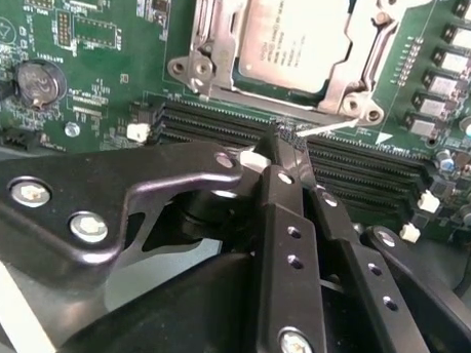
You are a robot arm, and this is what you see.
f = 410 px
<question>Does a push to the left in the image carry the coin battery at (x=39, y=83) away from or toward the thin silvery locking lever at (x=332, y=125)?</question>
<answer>away from</answer>
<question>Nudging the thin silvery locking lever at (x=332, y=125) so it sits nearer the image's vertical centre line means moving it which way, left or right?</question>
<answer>left</answer>
